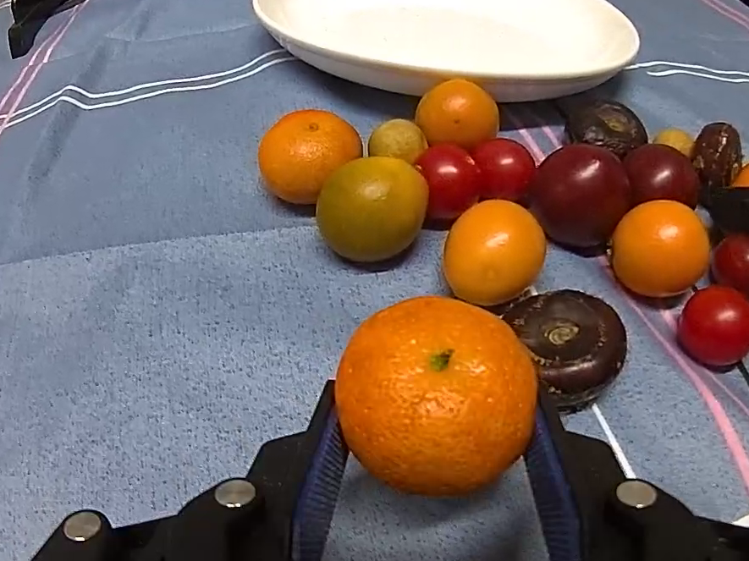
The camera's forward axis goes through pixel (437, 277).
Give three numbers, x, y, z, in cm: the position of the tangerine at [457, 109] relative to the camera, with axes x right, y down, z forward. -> (1.1, -6.8, 21.6)
